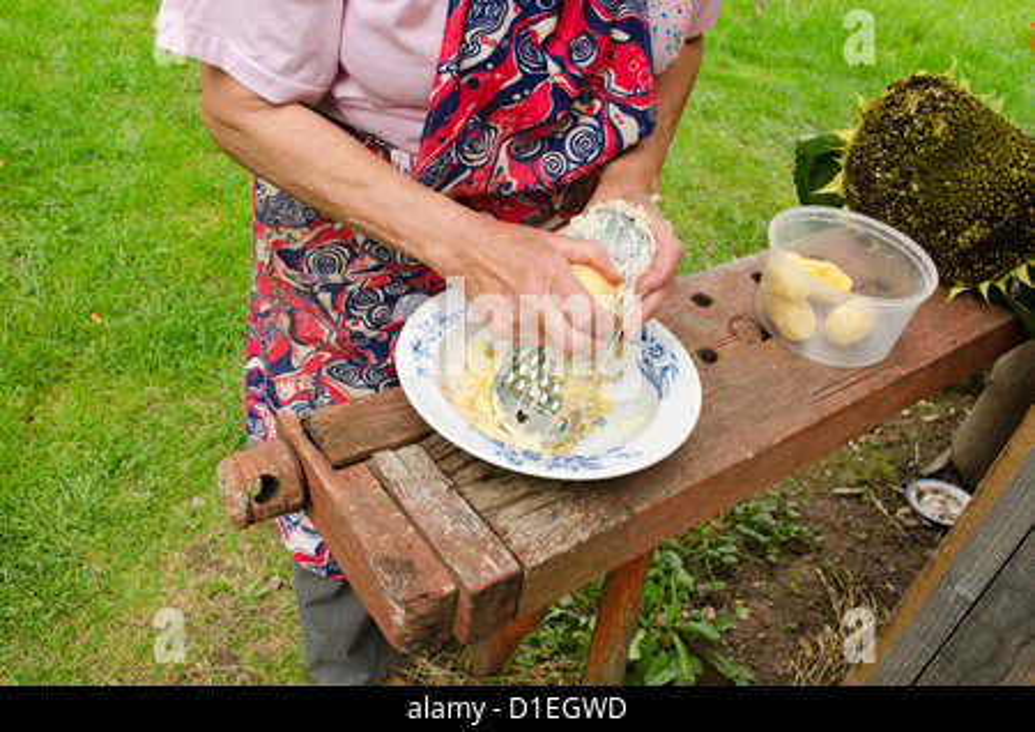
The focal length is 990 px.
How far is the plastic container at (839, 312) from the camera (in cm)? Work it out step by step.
Edge pixels: (758, 287), (938, 287)
Actual size: about 13.3 cm
Size in pixels = 938 - 758 = 180 px
Distance = focal length * actual size / size in pixels = 990 * 13.3 / 180 = 73.2 cm
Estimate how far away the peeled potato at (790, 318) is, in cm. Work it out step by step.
Edge pixels: (767, 314), (816, 314)
Actual size: about 3.5 cm
Size in pixels = 816 - 767 = 49 px
Distance = focal length * actual size / size in pixels = 990 * 3.5 / 49 = 70.7 cm
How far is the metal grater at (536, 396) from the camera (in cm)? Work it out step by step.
Edge pixels: (538, 346), (538, 444)
Actual size: about 6.2 cm
Size in pixels = 444 - 346 = 98 px
Distance = focal length * actual size / size in pixels = 990 * 6.2 / 98 = 62.6 cm
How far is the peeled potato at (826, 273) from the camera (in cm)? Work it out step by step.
Edge pixels: (799, 260), (852, 284)
Actual size: about 4.3 cm
Size in pixels = sqrt((852 - 799)^2 + (284 - 260)^2) = 58 px
Distance = focal length * actual size / size in pixels = 990 * 4.3 / 58 = 73.4 cm
